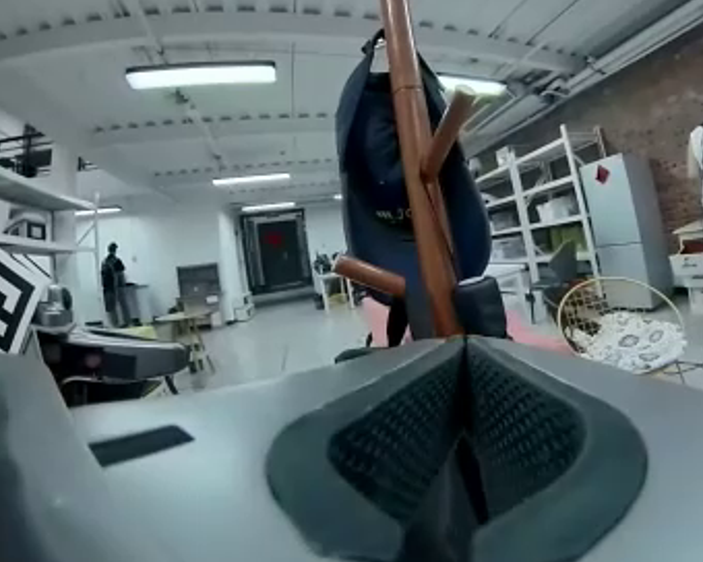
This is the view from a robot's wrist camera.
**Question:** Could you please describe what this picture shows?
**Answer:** A gripper with dark textured pads is in front of a brown wooden stand with a dark blue bag hanging on it, in a large white-ceilinged room with shelves, tables, a refrigerator and a round chair.

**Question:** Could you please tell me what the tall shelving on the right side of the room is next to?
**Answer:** It is next to a pale refrigerator.

**Question:** Identify the one closer to the camera: the surface at [699, 350] or the surface at [569, 29]. Tell me briefly.
**Answer:** The surface at [699, 350] sits closer.

**Question:** From the camera, how far is the surface at [222, 145]? Answer in feet. Tell me briefly.
**Answer:** 14.4 ft or so.

